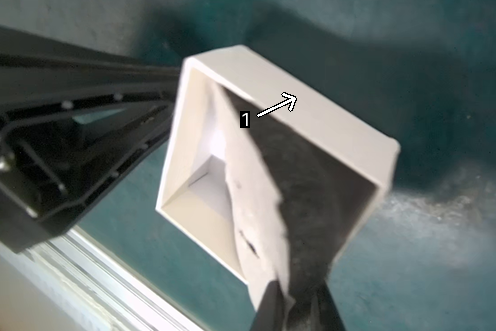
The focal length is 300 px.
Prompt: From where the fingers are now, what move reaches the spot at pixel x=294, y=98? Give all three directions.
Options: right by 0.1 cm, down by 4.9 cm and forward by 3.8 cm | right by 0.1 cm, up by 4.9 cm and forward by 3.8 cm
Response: right by 0.1 cm, up by 4.9 cm and forward by 3.8 cm

